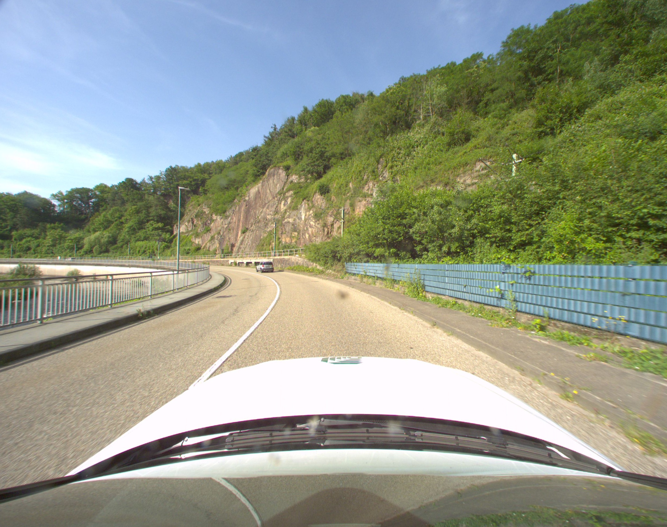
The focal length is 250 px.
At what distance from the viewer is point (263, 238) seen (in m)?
66.1

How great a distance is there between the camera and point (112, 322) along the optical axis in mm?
7077

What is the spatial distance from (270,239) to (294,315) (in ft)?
191

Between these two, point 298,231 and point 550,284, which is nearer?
point 550,284

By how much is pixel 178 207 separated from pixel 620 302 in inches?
735

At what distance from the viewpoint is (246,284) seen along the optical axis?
2081cm

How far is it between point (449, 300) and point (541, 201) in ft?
23.0

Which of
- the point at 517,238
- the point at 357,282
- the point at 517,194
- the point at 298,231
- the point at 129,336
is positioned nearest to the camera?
the point at 129,336

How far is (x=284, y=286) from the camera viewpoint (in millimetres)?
17567

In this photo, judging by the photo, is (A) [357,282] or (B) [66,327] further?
(A) [357,282]

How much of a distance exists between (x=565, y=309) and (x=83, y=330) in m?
10.6

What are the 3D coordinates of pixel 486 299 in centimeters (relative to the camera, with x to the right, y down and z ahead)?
(378, 93, 635)

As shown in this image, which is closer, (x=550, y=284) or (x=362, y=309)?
(x=550, y=284)

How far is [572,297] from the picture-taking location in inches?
170

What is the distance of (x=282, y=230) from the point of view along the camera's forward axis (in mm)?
57761

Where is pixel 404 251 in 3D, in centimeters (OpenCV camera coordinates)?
(495, -79, 1872)

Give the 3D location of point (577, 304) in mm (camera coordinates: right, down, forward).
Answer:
(4085, 717, 4266)

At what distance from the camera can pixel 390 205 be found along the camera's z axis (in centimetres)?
1677

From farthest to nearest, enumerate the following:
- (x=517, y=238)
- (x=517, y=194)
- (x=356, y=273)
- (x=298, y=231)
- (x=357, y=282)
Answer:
(x=298, y=231) > (x=356, y=273) > (x=357, y=282) > (x=517, y=194) > (x=517, y=238)

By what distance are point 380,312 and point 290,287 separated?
9737 mm

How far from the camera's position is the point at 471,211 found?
477 inches

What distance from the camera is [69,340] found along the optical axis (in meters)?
5.80

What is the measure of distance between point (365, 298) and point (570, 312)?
681cm
